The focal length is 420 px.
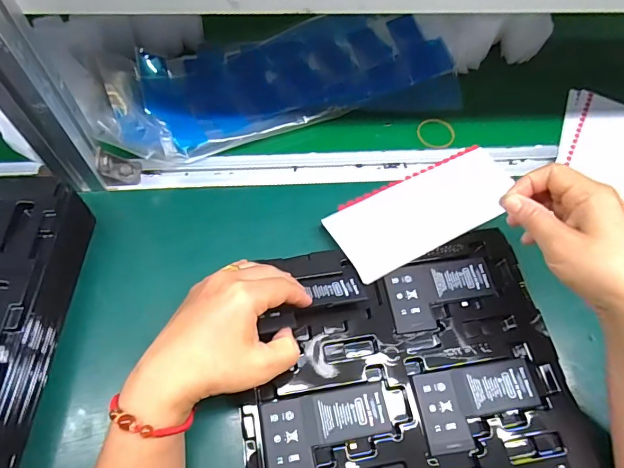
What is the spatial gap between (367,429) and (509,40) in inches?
20.34

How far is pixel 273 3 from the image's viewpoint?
321mm

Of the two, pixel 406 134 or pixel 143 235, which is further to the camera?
pixel 406 134

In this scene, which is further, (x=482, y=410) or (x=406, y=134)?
(x=406, y=134)

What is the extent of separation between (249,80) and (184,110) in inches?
3.62

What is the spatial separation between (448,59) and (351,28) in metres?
0.132

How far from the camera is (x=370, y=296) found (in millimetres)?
396

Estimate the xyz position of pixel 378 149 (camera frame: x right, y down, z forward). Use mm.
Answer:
(80, -102, 512)

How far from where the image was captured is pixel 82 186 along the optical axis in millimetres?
434

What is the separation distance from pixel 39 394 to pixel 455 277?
382mm

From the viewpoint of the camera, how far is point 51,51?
414mm

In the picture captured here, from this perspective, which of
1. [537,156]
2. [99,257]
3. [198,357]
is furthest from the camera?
[537,156]

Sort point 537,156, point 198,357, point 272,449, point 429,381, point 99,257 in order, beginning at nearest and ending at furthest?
point 198,357
point 272,449
point 429,381
point 99,257
point 537,156

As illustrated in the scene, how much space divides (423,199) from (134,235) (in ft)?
0.987

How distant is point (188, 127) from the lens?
0.456 m

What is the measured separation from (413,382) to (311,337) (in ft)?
0.307

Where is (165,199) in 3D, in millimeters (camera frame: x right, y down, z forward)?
(-158, -37, 450)

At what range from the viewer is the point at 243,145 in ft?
1.617

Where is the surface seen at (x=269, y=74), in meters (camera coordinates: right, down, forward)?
(-0.052, -0.195, 0.515)

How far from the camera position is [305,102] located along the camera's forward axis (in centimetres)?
49.9

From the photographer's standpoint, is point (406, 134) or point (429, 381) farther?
point (406, 134)

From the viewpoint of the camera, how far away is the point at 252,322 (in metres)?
0.295

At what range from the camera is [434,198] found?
0.446 metres
